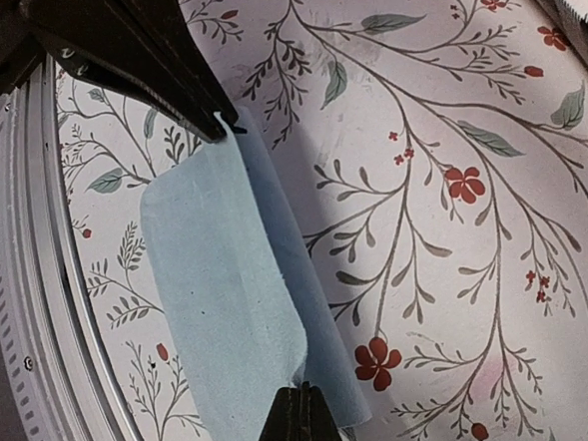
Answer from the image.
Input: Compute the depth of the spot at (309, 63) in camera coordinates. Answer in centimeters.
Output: 15.1 cm
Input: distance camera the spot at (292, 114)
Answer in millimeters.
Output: 147 mm
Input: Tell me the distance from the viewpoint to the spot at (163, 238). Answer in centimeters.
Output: 15.4 cm
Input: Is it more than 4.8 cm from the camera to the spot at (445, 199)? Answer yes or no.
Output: yes
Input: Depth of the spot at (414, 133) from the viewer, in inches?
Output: 5.0 in
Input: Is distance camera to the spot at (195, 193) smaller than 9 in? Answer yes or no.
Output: yes
